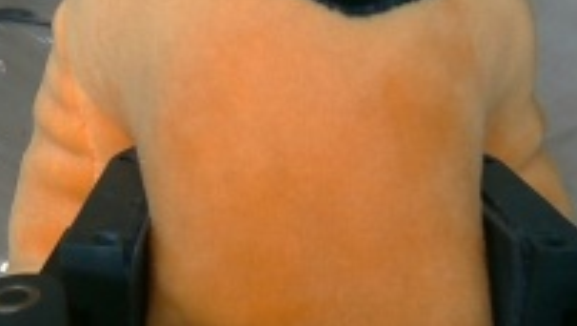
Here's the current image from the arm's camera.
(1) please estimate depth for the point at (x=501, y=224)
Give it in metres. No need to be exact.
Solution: 0.08m.
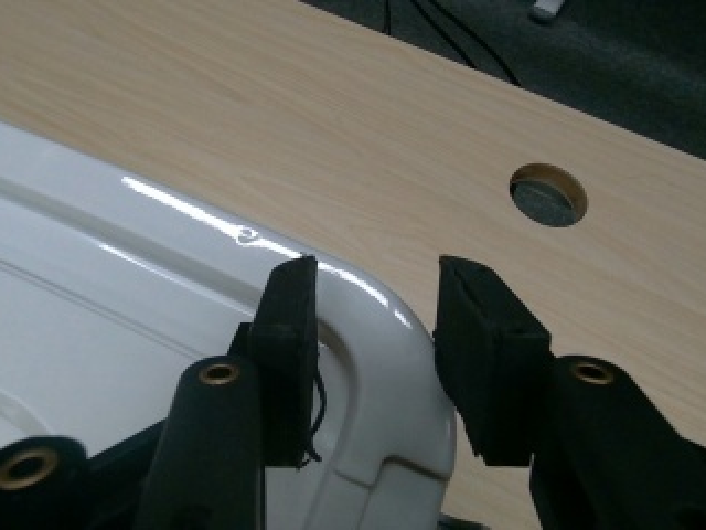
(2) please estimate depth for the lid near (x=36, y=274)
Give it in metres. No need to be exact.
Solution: 0.11m.
